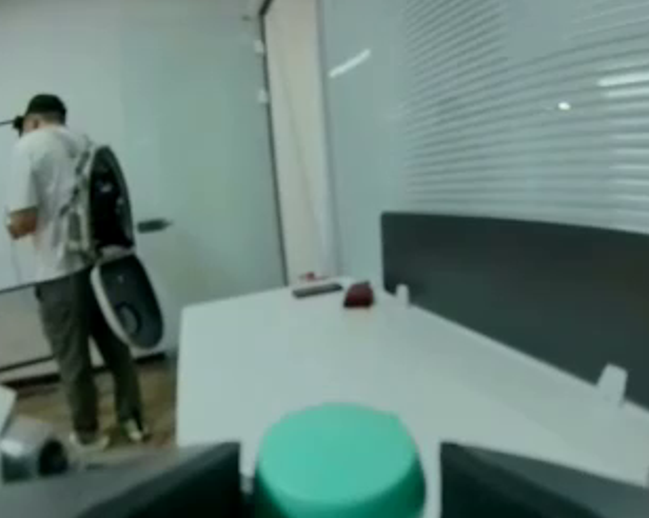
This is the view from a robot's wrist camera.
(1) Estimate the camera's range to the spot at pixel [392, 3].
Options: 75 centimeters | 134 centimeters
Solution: 75 centimeters
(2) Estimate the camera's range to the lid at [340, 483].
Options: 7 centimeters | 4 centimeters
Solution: 7 centimeters
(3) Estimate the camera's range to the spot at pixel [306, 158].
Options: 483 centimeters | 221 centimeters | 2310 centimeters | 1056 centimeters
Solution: 221 centimeters
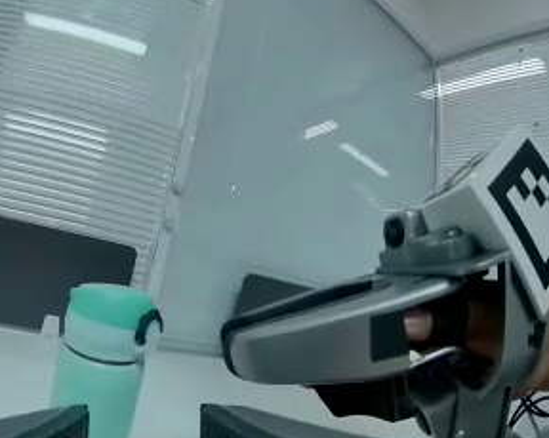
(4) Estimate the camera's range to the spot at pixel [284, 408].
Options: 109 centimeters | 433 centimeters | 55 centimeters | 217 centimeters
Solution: 55 centimeters
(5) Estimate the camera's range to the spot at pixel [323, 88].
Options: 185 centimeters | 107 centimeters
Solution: 107 centimeters
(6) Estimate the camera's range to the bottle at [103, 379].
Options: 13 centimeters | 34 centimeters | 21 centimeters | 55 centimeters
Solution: 13 centimeters
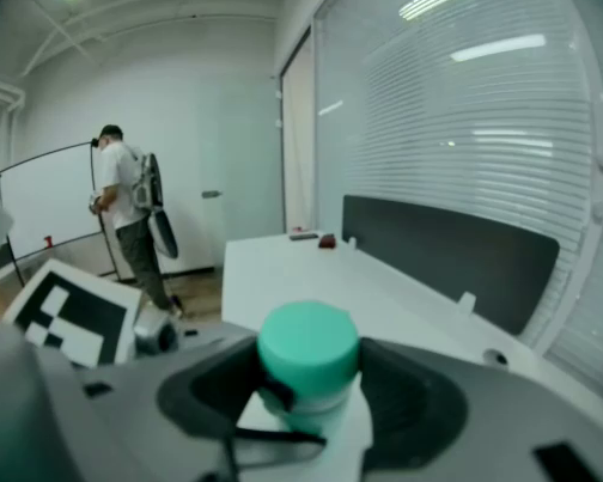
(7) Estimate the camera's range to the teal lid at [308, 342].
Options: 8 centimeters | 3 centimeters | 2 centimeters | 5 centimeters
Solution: 8 centimeters
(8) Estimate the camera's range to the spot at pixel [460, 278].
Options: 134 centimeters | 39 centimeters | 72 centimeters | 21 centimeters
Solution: 39 centimeters
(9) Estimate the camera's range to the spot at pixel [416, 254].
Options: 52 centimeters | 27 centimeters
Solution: 52 centimeters
